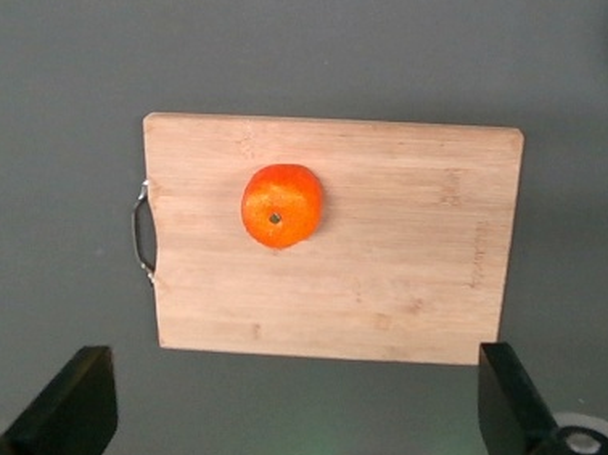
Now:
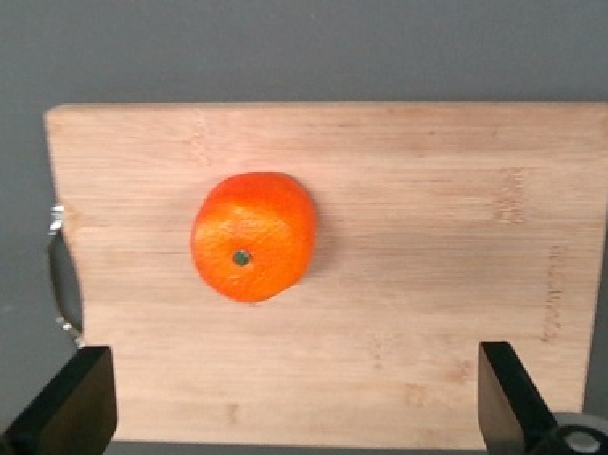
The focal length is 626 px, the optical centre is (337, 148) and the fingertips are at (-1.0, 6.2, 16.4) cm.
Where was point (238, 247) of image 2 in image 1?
[273, 211]
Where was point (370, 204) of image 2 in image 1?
[358, 188]
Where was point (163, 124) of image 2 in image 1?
[223, 129]
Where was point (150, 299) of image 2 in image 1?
[204, 248]
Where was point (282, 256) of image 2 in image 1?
[300, 219]
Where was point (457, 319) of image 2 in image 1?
[413, 269]
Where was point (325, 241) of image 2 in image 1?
[327, 212]
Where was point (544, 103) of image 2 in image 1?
[475, 126]
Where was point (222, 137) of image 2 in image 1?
[262, 140]
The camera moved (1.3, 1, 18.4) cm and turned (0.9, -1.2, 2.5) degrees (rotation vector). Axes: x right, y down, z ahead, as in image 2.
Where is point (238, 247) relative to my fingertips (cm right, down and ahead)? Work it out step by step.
In image 1: (273, 211)
Lens distortion: small
With the camera's turn undone = (273, 211) rotated by (-0.9, 1.2, -2.5) degrees = (289, 223)
Disparity in x = 289 − 238 = 51 px
Pixels from centre = 289 − 337 = -48 px
Depth = (focal length × move right − pixels from centre × move ahead) / disparity = (626 × 1.3 − (-48) × 18.4) / 51 = (813.8 − (-883.2)) / 51 = 1697 / 51 = 33.3 cm
Right of the camera = (x − centre x) × depth / focal length = (238 − 337) × 33.3 / 626 = -5.3 cm
Down from the camera = (y − centre y) × depth / focal length = (247 − 148) × 33.3 / 626 = 5.3 cm
From the fingertips = (right, down, depth) − fingertips = (-5.3, 5.3, 33.3) − (-1.0, 6.2, 16.4) = (-4.3, -0.9, 16.9) cm
Would closing now pinch that exact spot? no
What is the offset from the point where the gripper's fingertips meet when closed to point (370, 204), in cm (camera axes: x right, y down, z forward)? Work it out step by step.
In image 1: (358, 188)
Lens distortion: small
With the camera's turn undone = (358, 188) rotated by (-0.9, 1.2, -2.5) degrees = (373, 197)
Disparity in y = 197 − 204 = -7 px, too small to triangulate
Estimated depth ≈ 37.2 cm
Right of the camera = (x − centre x) × depth / focal length = (370 − 337) × 37.2 / 626 = 2.0 cm
Down from the camera = (y − centre y) × depth / focal length = (204 − 148) × 37.2 / 626 = 3.3 cm
From the fingertips = (right, down, depth) − fingertips = (2.0, 3.3, 37.2) − (-1.0, 6.2, 16.4) = (3.0, -2.9, 20.8) cm
Would closing now pinch that exact spot? no
